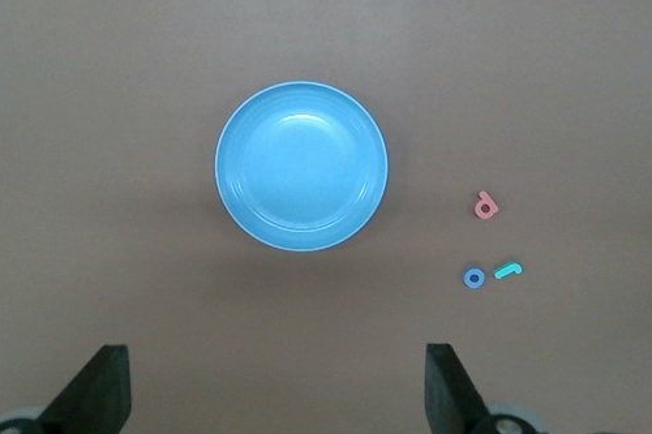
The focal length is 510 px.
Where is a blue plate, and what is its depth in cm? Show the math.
Location: (301, 155)
Edges: (215, 166), (387, 166)
Apparent size = 387 − 215 = 172 px
Actual size ≈ 19.8 cm
Distance from the camera = focal length × actual size ÷ apparent size = 510 × 19.8 ÷ 172 = 58.7 cm
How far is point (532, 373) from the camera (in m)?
0.64
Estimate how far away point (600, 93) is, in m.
0.59
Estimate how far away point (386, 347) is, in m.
0.64
